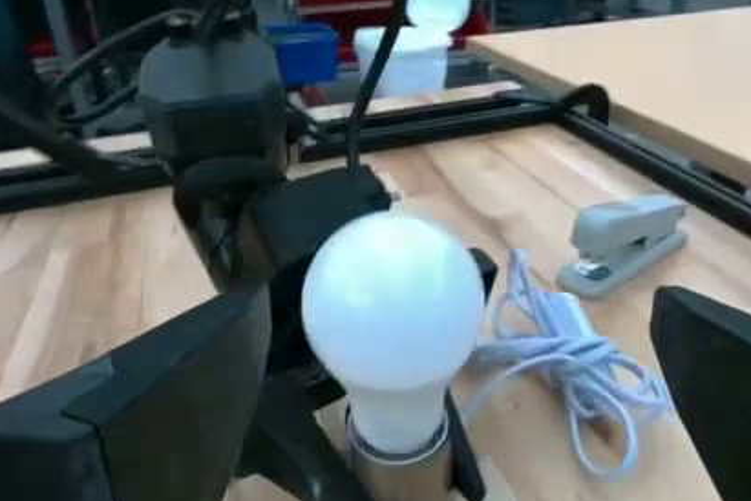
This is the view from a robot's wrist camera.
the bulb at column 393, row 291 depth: 0.172 metres
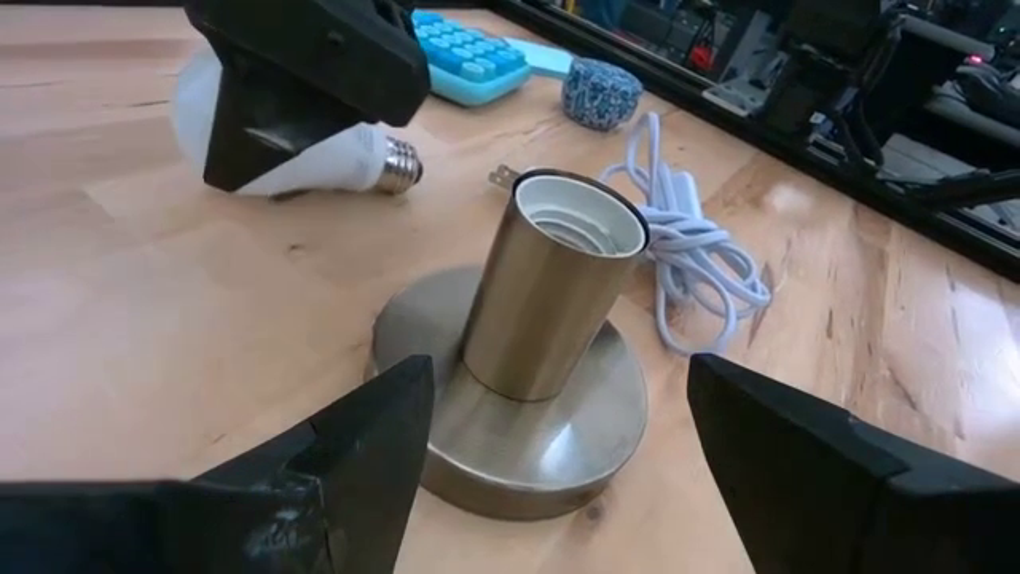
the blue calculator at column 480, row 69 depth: 0.360 metres
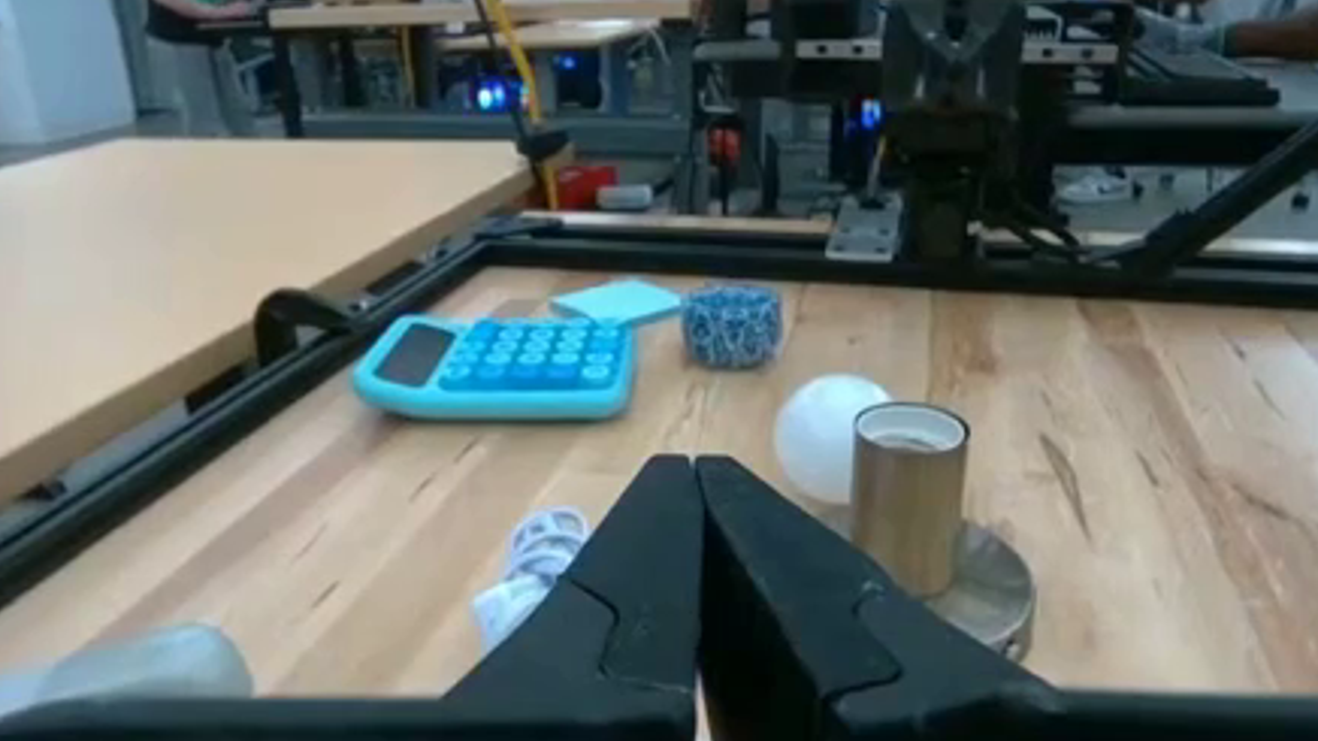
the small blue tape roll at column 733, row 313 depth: 0.577 metres
